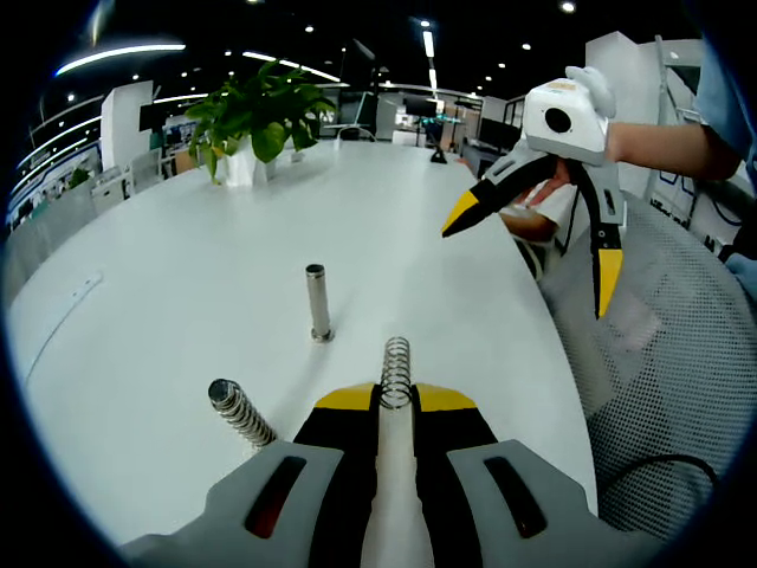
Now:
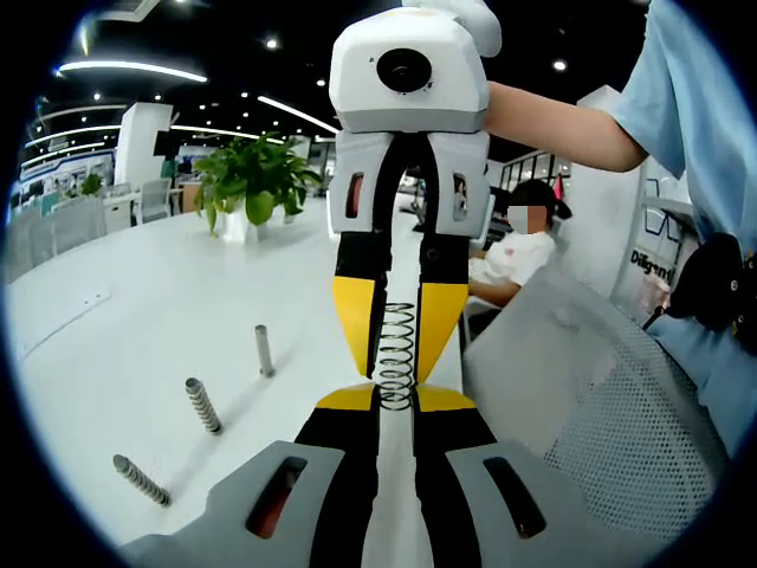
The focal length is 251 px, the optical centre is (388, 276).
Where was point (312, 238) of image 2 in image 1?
[327, 173]
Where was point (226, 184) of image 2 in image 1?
[226, 122]
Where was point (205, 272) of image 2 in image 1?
[210, 222]
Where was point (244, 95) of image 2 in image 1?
[227, 53]
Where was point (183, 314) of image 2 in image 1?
[189, 275]
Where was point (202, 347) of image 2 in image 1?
[220, 314]
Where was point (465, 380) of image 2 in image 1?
[549, 317]
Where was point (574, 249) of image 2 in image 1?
hidden
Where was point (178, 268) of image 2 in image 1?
[177, 225]
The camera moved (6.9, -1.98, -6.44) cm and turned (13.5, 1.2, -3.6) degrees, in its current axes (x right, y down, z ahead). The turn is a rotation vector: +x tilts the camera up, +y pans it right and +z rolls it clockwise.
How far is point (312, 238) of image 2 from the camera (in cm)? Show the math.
In image 1: (327, 173)
Lens distortion: too large to triangulate
Estimated depth ≈ 73.7 cm
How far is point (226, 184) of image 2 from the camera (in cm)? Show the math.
In image 1: (226, 122)
Lens distortion: too large to triangulate
Estimated depth ≈ 48.0 cm
